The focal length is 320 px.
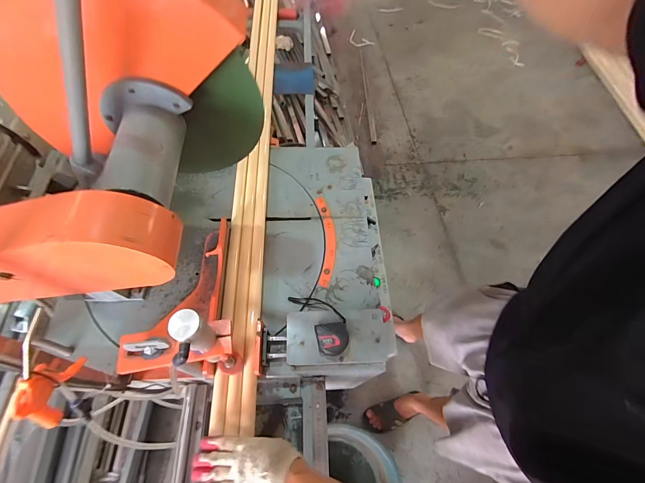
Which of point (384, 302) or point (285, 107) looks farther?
point (285, 107)

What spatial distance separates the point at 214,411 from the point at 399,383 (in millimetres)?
936

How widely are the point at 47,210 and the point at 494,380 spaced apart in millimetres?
687

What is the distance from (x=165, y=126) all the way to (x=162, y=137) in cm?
2.1

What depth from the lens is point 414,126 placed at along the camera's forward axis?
214.6 centimetres

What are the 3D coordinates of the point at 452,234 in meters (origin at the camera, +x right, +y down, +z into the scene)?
(0.694, -0.037, 1.697)

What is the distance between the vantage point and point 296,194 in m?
0.859

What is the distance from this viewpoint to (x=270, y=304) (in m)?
0.708

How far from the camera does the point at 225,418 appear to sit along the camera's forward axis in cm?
58.1

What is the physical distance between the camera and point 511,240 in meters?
1.672

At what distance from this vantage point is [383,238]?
1.620 m

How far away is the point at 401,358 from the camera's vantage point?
137.1 centimetres

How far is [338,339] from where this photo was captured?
2.015 feet

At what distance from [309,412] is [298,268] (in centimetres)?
30.8

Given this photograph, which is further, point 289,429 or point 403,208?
point 403,208

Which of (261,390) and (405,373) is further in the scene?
(405,373)

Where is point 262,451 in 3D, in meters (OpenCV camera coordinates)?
(-0.096, 0.336, 0.507)

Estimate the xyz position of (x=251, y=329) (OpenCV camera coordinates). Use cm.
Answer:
(-14.9, 18.5, 66.5)

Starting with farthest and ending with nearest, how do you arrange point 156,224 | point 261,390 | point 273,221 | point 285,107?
point 285,107 > point 273,221 > point 261,390 > point 156,224

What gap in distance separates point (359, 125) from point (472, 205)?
0.862 meters

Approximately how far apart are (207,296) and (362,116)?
1.779 meters

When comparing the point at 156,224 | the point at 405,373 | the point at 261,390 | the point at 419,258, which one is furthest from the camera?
the point at 419,258

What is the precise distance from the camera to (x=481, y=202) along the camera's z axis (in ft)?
5.997
